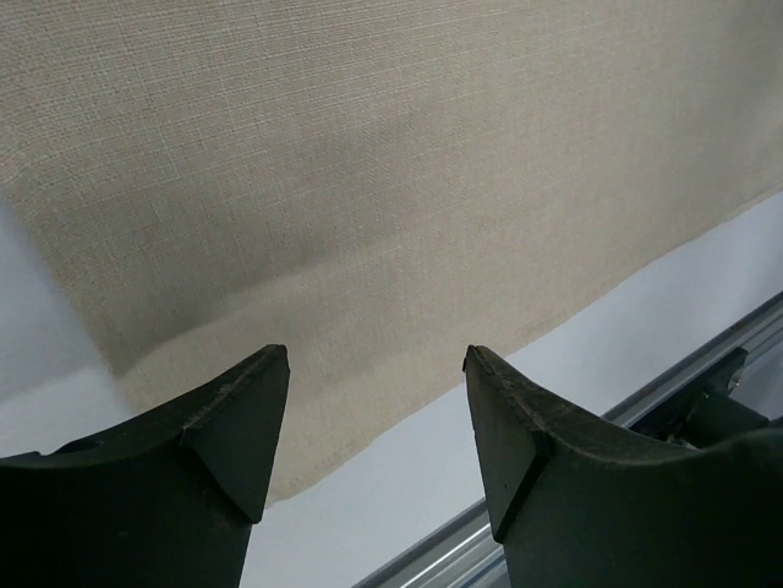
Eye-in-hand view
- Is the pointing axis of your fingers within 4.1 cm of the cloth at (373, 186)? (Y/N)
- Y
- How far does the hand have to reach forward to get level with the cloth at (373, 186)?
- 5.9 cm
